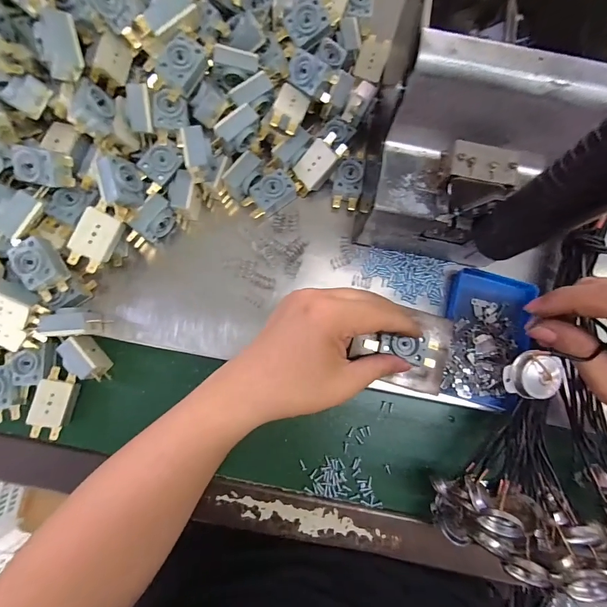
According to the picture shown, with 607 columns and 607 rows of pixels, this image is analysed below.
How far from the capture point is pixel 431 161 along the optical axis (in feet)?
0.801

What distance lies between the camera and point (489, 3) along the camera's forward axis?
0.795 feet

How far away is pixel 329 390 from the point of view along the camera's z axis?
0.230m

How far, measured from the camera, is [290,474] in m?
0.303

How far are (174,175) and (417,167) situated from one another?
20.4 cm

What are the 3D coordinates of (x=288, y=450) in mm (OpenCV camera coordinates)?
(-14, 135, 307)

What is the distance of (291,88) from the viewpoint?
0.977 feet

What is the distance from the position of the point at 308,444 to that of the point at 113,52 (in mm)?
374

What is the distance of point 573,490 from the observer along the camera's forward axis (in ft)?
0.967

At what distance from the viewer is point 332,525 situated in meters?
0.294

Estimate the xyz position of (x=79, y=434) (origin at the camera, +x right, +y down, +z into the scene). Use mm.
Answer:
(-201, 117, 300)

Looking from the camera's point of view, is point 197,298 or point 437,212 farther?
point 197,298

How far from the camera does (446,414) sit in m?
0.316

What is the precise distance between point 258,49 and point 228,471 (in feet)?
1.244

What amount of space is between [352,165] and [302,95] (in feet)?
0.246

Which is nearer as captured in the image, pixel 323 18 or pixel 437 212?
pixel 437 212

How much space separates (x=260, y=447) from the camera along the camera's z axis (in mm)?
310

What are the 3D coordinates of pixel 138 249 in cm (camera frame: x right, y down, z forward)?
(-15.3, -5.0, 31.3)

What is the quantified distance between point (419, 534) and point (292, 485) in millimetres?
120

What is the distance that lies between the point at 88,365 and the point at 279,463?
18.8cm

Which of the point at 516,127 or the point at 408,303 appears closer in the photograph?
the point at 516,127
